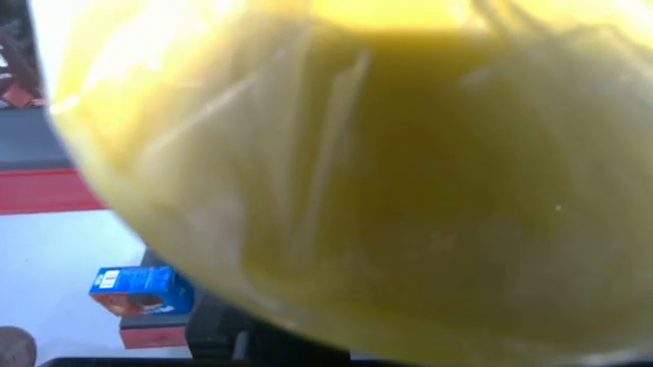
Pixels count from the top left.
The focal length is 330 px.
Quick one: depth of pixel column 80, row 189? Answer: 11.1 inches
